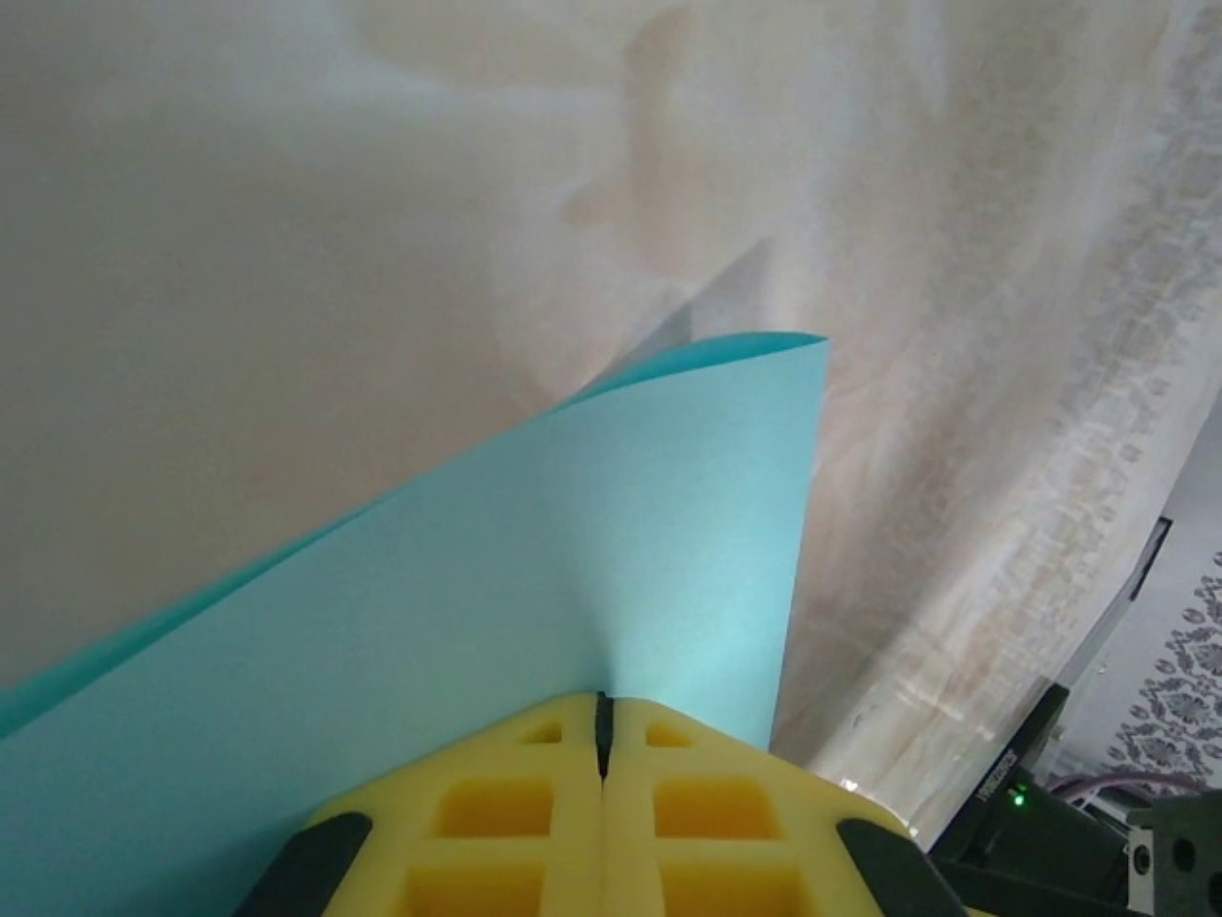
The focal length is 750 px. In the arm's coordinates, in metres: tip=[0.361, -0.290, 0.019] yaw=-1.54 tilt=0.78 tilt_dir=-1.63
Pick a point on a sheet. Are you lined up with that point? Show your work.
Sheet: pixel (440, 612)
Spot straight below the gripper: (589, 726)
Offset right in the picture ≈ -0.018 m
Offset up in the picture ≈ 0.031 m
Picture right, in the arm's axes = (cos(yaw), sin(yaw)) = (cos(-1.54), sin(-1.54)) = (0.031, -1.000)
Picture up, in the arm's axes = (-sin(yaw), cos(yaw)) = (1.000, 0.031)
Move = offset right * picture right + offset up * picture up = -0.018 * (0.031, -1.000) + 0.031 * (1.000, 0.031) = (0.030, 0.019) m
Target = tip + move = (0.361, -0.290) + (0.030, 0.019) = (0.391, -0.271) m
Length of the move = sqrt(0.030^2 + 0.019^2) = 0.036 m
Lined up (within 0.02 m)? 0.036 >= 0.02, so no
